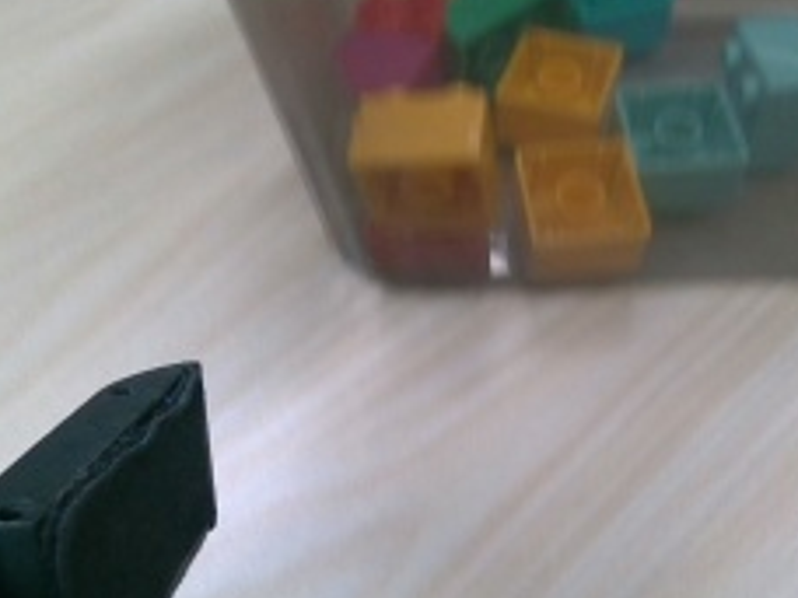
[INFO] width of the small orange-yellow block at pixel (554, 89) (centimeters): 2.3
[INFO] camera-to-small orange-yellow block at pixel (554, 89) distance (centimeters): 15.4
